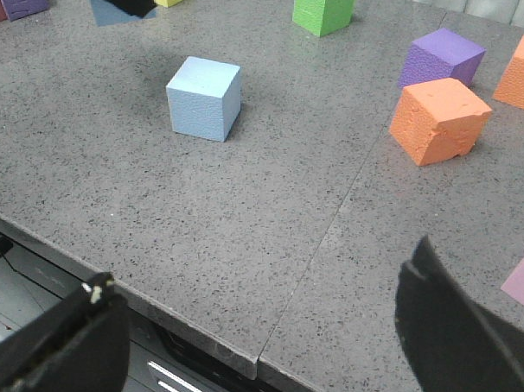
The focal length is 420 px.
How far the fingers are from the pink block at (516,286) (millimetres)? Approx. 305 millimeters.
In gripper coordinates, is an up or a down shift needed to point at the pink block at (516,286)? Down.
